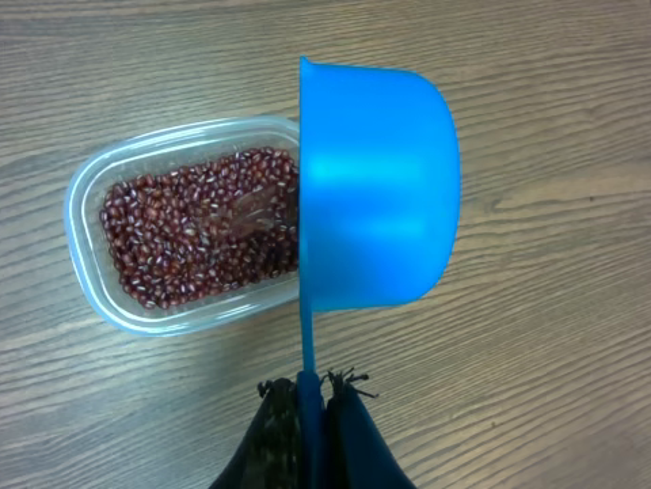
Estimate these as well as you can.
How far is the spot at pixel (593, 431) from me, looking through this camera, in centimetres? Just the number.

42.0

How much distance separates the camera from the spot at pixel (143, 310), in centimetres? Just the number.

26.6

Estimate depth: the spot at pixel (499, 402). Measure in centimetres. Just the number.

39.4

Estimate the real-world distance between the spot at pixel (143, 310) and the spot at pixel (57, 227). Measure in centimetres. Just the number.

10.2

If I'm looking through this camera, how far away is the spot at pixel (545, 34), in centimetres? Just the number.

42.9

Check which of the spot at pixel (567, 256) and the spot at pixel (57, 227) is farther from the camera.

spot at pixel (567, 256)

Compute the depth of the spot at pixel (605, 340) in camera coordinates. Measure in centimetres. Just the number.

43.0

